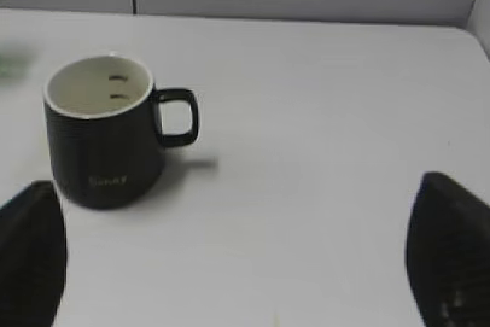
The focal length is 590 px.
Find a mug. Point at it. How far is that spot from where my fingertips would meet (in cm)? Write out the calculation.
Where the fingertips would meet: pixel (240, 223), depth ≈ 12.1 cm
Mug: pixel (108, 140), depth ≈ 41.3 cm
Forward = object depth - fingertip depth = 41.3 - 12.1 = 29.2 cm
Right of the fingertips ≈ -9.5 cm
Down from the fingertips ≈ 0.3 cm
Straight-line distance = √(forward² + right² + down²) = √(29.2² + (-9.5)² + 0.3²) = 30.7 cm
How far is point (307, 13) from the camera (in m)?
0.69
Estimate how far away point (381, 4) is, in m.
0.69
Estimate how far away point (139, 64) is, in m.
0.46
